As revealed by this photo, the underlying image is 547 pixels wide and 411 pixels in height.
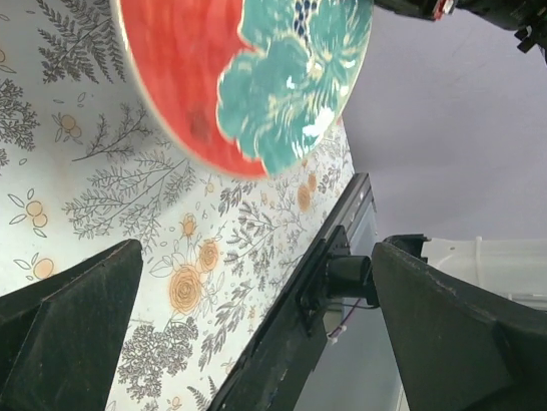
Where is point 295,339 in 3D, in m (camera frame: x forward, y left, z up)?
(0.506, -0.027, -0.172)

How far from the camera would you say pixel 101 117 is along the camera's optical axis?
274 mm

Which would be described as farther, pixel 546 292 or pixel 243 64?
pixel 546 292

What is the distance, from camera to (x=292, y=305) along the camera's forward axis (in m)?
0.505

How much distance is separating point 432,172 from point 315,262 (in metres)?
0.342

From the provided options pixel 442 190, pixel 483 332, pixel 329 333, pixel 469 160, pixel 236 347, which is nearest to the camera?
pixel 483 332

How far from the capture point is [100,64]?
27.5 centimetres

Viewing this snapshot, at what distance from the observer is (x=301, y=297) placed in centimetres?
51.7

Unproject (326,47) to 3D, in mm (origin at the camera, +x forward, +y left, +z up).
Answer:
(283, -38, 114)

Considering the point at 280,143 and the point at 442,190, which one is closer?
the point at 280,143

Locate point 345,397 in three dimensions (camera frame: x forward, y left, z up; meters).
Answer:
(0.652, -0.118, -0.316)

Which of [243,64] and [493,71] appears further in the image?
[493,71]

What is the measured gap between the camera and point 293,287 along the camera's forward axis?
0.512 metres

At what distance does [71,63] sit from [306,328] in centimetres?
42.2

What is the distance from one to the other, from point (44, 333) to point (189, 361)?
0.278 metres

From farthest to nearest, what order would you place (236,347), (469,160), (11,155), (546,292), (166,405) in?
(469,160) > (546,292) > (236,347) > (166,405) > (11,155)

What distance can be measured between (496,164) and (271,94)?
0.597m

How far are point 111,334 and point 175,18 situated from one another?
0.451 ft

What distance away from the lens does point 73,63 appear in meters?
0.256

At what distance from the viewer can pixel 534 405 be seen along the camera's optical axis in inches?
2.57

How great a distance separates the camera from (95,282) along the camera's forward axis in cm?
10.7

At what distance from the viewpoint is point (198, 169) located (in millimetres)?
363

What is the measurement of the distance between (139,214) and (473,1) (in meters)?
0.312
